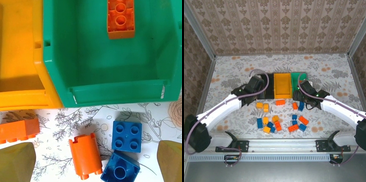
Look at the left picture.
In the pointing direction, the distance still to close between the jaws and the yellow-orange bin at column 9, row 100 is 96 mm.
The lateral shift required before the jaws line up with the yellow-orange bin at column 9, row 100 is 99 mm to the left.
